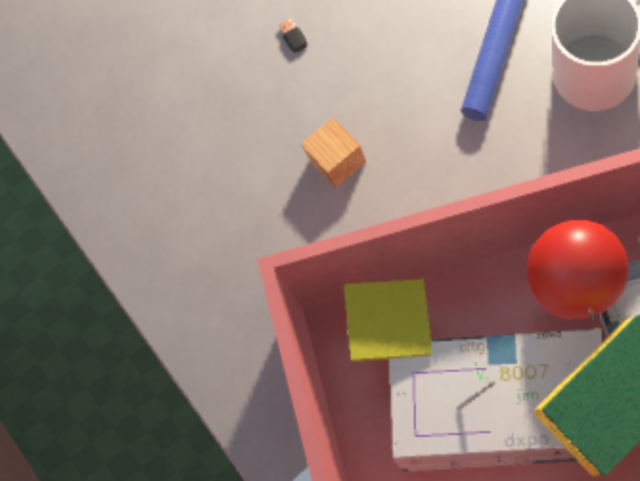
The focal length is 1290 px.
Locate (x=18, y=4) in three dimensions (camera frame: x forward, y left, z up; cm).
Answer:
(127.0, 27.8, 21.9)

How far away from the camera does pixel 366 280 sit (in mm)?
1079

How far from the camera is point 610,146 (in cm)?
111.5

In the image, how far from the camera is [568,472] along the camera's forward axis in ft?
3.354

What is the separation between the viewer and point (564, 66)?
1.079 meters

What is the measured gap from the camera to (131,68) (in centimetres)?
122.6

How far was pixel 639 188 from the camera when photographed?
1.031m

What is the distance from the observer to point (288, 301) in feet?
3.380

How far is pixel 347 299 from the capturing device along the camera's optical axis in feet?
3.354

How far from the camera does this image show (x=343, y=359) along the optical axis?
1.090 meters
